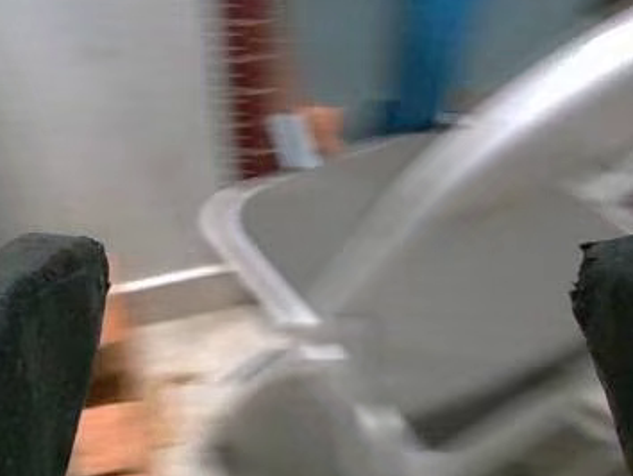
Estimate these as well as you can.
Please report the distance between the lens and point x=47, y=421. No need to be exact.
3 in
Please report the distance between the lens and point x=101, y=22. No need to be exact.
33 in
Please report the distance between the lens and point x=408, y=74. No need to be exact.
31 in
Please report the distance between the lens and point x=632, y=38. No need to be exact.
11 in
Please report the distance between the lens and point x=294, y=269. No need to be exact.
25 in
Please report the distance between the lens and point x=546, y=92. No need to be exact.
11 in
